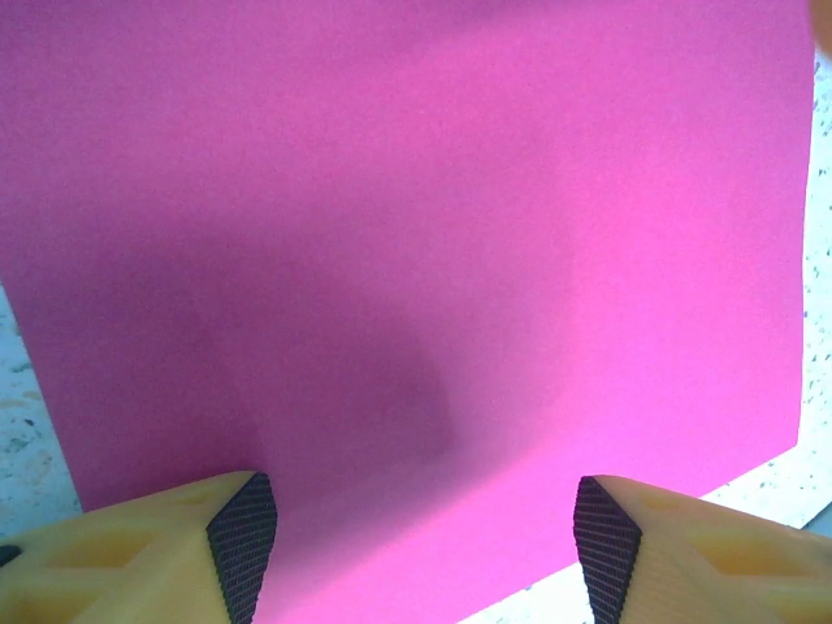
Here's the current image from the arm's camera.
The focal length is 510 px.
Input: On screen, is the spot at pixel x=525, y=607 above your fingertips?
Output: No.
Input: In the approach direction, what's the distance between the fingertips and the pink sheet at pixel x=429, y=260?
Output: 1.0 inches along the approach axis.
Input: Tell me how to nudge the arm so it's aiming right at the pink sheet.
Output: Adjust 0.0 inches right and 1.4 inches up.
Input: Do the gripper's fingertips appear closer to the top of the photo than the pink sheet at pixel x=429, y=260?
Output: No.
